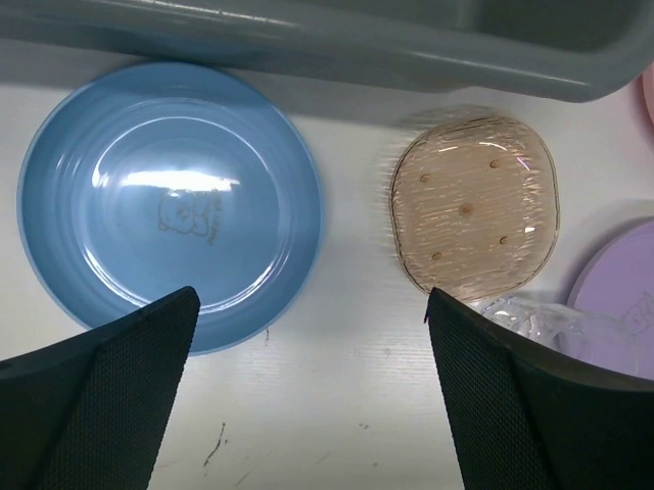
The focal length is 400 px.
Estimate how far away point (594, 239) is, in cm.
35.9
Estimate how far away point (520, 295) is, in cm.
35.4
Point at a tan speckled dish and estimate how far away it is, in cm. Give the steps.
Position in the image: (474, 205)
Opposite edges: (463, 121), (485, 297)
Apparent span = √((485 − 463)² + (297 − 121)²) = 177 px
True span ≈ 14.9 cm
Distance from the camera = focal length × true span / apparent span = 400 × 14.9 / 177 = 33.7 cm
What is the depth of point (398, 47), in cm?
17.1
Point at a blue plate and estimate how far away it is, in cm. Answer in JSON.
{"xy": [168, 199], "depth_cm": 29.0}
